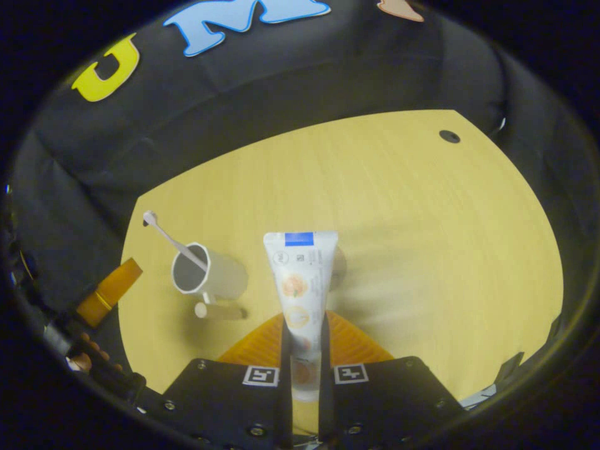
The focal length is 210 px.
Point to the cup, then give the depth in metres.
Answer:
[216,274], 0.253 metres

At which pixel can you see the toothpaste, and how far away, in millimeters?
[300, 274], 108 millimeters

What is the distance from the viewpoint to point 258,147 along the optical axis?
1.760 ft

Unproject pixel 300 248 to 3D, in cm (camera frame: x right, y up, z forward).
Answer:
(0.0, -1.3, 10.6)

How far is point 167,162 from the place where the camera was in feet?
1.934

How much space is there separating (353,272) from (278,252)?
0.670 feet

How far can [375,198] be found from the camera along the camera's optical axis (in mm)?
334

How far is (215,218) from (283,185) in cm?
17.2

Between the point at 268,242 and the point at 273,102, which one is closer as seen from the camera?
the point at 268,242

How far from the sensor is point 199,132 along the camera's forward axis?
1.665 ft

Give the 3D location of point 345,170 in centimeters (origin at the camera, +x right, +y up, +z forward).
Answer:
(9.0, 12.3, 38.8)

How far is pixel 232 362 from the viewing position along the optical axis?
75mm

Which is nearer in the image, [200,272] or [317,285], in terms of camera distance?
[317,285]

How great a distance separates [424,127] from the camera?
1.293 feet

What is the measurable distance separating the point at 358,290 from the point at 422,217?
16.5cm

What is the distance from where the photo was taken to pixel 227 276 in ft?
0.903

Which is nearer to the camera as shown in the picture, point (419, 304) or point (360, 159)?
point (419, 304)

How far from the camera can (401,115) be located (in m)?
0.442

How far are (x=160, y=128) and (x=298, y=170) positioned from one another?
479 mm
